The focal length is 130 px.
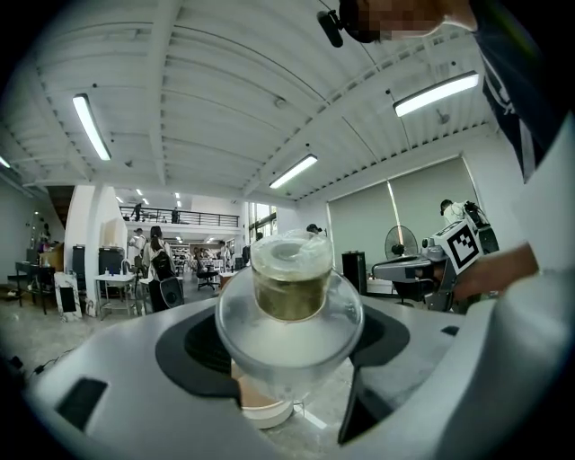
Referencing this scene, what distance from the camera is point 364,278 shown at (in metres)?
2.532

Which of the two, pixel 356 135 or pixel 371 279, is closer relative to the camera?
pixel 356 135

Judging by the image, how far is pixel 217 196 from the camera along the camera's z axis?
3220 mm

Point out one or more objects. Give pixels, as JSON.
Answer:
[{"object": "tub", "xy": [261, 411]}, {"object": "container", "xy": [290, 309]}]

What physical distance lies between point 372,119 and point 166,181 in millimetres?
4141

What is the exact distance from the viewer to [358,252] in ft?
8.403

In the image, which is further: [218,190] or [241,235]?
[241,235]

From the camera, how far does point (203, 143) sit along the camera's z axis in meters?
1.782

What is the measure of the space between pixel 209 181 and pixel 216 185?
8.38 inches

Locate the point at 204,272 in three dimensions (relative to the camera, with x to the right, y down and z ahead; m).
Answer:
(-2.266, 1.175, 3.272)

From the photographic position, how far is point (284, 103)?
1.342 meters

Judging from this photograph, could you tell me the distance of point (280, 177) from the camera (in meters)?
2.512

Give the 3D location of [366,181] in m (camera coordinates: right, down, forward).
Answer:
(1.970, -1.201, 3.035)

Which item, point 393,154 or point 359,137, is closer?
point 359,137

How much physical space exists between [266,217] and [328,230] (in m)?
2.727

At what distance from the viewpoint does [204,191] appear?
2983mm

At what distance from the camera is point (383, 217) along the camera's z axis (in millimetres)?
2902

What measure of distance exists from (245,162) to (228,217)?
348.5 centimetres
